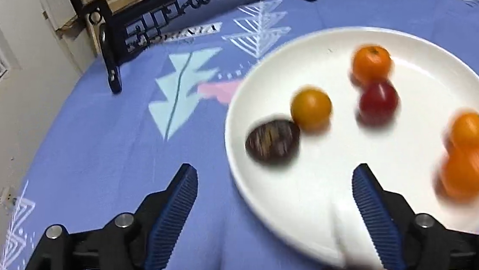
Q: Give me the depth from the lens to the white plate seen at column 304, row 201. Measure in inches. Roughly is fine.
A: 7
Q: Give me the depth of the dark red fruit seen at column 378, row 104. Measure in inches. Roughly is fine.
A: 8
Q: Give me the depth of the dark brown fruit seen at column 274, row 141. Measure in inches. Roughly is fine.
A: 8
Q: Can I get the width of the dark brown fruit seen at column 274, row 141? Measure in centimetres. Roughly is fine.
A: 4
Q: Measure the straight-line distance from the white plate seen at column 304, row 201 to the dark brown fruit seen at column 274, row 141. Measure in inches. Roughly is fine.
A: 2
